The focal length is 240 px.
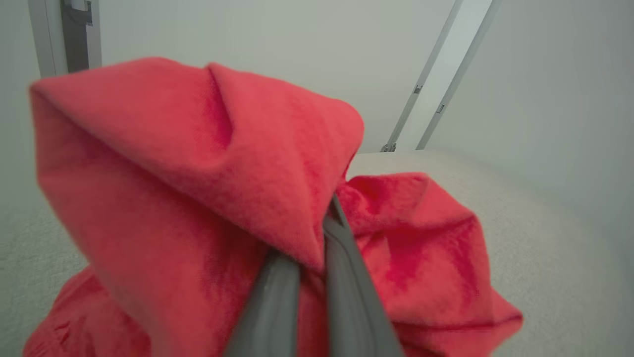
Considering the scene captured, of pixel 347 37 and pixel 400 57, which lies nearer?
pixel 347 37

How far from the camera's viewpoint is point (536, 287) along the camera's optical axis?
0.28 m

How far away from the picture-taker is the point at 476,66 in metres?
0.80

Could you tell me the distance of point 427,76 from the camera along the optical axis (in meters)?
1.01

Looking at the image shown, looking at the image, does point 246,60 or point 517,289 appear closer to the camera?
point 517,289

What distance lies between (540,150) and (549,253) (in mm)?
468

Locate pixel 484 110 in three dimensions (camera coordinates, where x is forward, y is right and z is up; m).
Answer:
(0.794, 0.565, 0.219)

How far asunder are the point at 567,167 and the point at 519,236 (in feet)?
1.50

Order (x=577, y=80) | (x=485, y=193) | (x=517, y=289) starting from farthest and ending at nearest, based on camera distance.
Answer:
(x=577, y=80) → (x=485, y=193) → (x=517, y=289)

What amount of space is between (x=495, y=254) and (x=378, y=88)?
72.2cm

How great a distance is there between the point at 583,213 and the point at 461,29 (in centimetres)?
72.5

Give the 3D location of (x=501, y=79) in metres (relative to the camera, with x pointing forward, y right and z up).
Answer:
(0.745, 0.587, 0.308)

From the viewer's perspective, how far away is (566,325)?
0.783 ft

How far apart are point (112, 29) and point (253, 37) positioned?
0.818 feet

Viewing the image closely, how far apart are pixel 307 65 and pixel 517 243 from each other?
23.28 inches

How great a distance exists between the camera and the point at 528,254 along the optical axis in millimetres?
340

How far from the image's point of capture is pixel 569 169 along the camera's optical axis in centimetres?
62.3

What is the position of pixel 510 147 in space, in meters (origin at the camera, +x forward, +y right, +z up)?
(0.736, 0.609, 0.092)

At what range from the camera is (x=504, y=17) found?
700mm

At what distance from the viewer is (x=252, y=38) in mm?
517

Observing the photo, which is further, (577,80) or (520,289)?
(577,80)

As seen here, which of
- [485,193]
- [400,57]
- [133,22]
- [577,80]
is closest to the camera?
[133,22]

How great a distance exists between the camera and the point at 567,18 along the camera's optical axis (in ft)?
1.88
